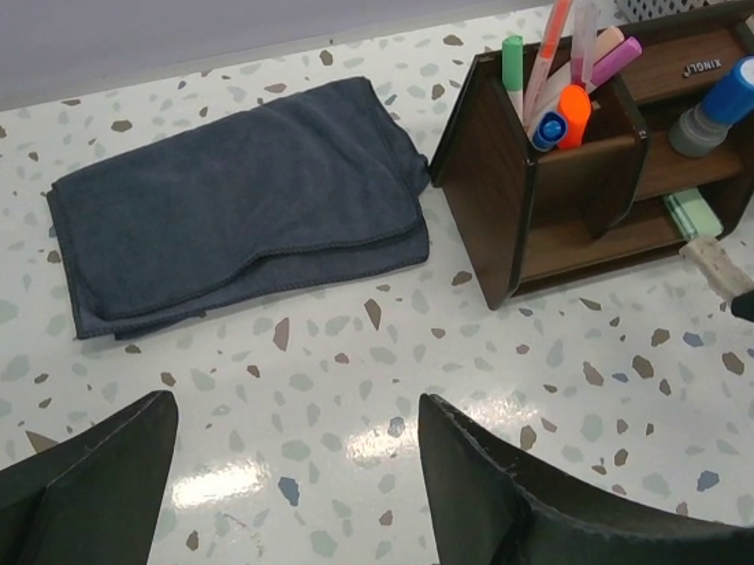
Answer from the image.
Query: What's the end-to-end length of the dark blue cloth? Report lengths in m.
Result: 0.313
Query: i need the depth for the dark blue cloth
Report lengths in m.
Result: 0.448
